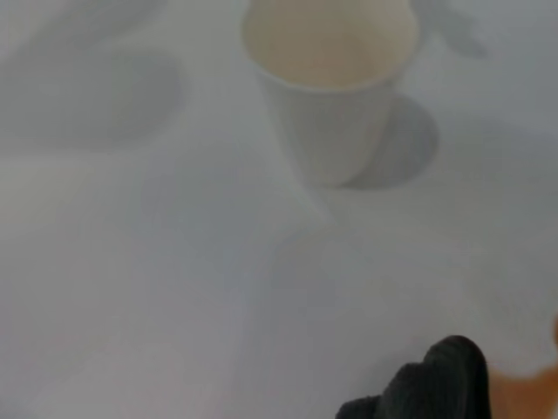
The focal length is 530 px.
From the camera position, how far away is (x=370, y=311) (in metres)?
0.25

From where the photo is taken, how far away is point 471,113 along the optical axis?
11.91 inches

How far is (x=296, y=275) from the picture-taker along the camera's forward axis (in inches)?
10.14

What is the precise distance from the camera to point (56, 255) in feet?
0.88

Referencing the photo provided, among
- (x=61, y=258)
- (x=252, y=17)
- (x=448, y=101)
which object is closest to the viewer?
(x=252, y=17)

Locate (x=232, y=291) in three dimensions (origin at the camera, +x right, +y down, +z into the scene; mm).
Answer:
(-25, 39, 255)

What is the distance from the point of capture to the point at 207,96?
0.32m

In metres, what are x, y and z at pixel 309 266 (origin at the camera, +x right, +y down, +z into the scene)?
(0.012, 0.027, 0.260)

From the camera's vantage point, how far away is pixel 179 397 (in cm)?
23.1

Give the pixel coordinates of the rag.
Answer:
(436,384)

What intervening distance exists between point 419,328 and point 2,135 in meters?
0.25

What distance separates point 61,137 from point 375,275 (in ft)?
0.64

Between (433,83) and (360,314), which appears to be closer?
(360,314)

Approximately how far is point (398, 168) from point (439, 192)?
0.03 metres

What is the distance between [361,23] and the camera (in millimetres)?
244

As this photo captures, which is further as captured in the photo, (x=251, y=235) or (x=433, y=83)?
(x=433, y=83)

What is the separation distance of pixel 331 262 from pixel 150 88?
0.518 feet

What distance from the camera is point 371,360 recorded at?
235mm
